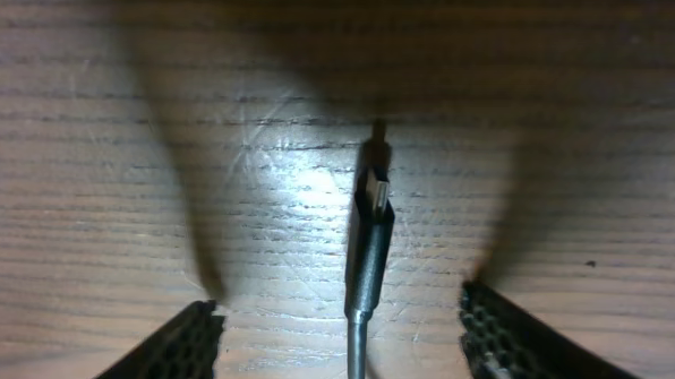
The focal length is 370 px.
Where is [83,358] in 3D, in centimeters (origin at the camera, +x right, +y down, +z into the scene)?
(-8.7, 5.8, 12.2)

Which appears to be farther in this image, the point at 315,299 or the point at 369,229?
the point at 315,299

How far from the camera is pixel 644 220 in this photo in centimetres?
7.6

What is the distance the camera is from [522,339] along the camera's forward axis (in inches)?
2.71

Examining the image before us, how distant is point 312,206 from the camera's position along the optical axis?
7.5cm

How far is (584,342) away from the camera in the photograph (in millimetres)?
108

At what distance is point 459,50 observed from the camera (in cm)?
5.4

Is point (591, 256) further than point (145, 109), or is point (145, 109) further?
point (591, 256)

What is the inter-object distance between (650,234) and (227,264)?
93 mm

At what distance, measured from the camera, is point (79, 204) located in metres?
0.07

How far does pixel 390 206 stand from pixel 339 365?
75 millimetres

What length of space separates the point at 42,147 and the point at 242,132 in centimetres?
3.9

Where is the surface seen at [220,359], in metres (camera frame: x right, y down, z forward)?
(-0.039, 0.056, 0.120)

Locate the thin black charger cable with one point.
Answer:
(368, 250)

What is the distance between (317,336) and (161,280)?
4.7cm

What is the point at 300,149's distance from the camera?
0.217 ft

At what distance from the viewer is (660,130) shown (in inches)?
2.45

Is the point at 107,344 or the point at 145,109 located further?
the point at 107,344
